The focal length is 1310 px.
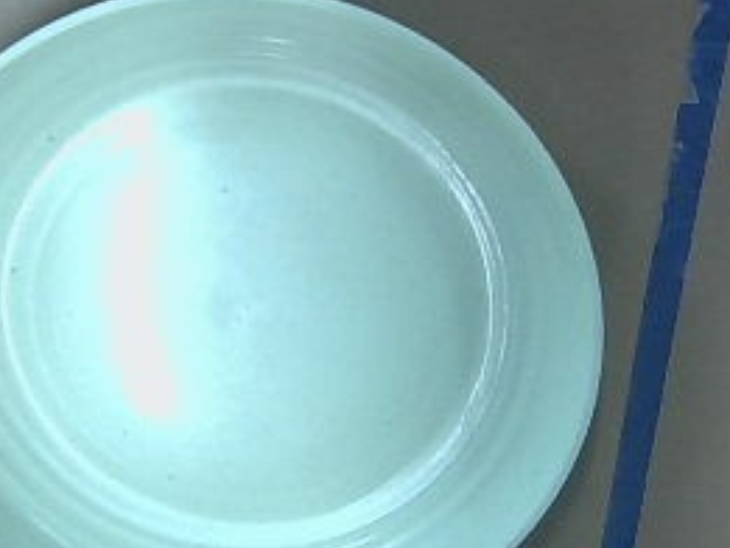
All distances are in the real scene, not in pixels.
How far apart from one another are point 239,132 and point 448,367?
0.293 ft

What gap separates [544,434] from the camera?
1.197 feet

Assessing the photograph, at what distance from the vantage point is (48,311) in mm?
364

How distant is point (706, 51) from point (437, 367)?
0.111 m

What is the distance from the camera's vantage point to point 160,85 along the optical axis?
33.7 cm

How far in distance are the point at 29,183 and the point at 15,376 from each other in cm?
6.0

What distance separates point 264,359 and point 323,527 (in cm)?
5.6

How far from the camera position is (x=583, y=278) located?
1.133 ft

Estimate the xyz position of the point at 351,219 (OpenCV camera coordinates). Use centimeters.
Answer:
(-0.4, -1.5, 35.4)

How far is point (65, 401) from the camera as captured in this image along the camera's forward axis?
1.231 feet

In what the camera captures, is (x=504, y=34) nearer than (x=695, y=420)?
Yes

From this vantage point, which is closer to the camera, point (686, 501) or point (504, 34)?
point (504, 34)

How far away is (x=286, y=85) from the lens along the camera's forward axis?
0.338m

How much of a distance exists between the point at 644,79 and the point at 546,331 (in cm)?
7.1

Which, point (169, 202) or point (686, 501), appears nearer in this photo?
point (169, 202)

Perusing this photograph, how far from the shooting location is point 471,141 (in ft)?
1.108

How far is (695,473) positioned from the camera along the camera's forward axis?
392 millimetres

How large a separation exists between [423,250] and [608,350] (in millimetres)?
63

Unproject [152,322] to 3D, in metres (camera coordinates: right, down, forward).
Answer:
(-0.060, 0.014, 0.366)

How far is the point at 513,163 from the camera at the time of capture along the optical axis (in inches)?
13.23

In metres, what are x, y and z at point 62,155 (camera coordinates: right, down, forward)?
(-0.081, -0.032, 0.345)
